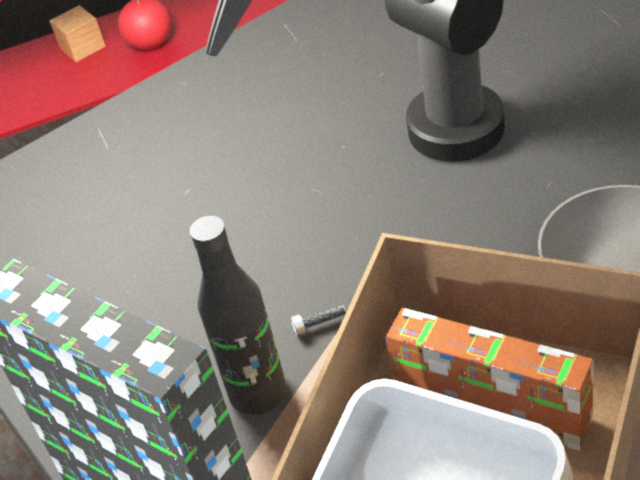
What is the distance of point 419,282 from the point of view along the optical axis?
3.852 feet

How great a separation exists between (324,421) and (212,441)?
7.03 inches

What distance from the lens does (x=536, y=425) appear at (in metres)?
0.94

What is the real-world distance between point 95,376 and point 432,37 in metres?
0.59

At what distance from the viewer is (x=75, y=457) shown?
102.8 centimetres

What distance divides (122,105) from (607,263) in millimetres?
679

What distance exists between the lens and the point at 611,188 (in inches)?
49.41

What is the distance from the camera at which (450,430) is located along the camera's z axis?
101.1 centimetres

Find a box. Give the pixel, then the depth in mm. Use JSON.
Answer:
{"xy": [494, 372], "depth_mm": 1052}

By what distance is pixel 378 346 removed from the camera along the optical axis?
1.18 meters

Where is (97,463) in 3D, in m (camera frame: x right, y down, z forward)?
(-0.188, 0.189, 1.003)

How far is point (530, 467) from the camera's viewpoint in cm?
97.1

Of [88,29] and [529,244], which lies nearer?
[529,244]

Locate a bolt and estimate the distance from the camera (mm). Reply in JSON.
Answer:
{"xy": [315, 320], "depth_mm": 1222}

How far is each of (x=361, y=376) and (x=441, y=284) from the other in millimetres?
121

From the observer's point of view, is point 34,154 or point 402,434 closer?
point 402,434

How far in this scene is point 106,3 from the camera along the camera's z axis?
2.78 metres

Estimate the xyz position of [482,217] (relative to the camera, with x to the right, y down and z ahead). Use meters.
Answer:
(0.180, -0.025, 1.312)

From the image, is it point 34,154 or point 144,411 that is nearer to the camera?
point 144,411
